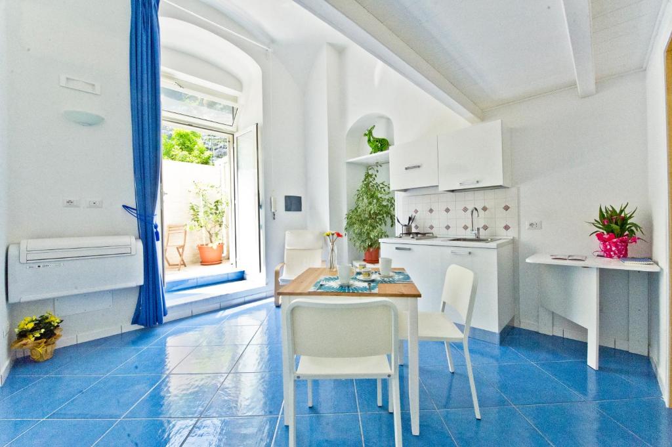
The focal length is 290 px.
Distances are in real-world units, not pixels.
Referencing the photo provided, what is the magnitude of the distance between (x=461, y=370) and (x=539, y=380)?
19.0 inches

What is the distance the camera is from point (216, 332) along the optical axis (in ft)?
9.54

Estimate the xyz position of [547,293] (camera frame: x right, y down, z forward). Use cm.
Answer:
(183, 60, 254)

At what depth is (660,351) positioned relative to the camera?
75.1 inches

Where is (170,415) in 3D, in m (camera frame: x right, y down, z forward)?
(-0.93, 1.08, 1.65)

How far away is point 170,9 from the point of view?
338 cm

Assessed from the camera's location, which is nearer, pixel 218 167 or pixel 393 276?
pixel 393 276

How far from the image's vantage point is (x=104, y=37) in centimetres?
283

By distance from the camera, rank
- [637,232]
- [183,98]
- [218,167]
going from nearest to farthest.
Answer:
[637,232]
[183,98]
[218,167]

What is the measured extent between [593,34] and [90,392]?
3.97m

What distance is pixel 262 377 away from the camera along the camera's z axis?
206 centimetres

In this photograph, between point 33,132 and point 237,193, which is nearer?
point 33,132

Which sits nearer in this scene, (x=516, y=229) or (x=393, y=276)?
(x=393, y=276)

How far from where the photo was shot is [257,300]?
4055 millimetres

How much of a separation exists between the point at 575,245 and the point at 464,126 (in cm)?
158

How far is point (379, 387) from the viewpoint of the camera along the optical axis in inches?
66.8

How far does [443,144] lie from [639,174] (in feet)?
5.05

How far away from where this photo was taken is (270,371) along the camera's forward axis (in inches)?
84.4

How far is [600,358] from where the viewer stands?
7.46ft

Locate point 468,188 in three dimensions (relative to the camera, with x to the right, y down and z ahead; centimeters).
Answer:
(134, -35, 296)

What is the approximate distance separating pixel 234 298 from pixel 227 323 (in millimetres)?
726

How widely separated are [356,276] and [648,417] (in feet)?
5.72

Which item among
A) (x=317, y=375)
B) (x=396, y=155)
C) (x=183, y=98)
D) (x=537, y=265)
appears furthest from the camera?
(x=183, y=98)
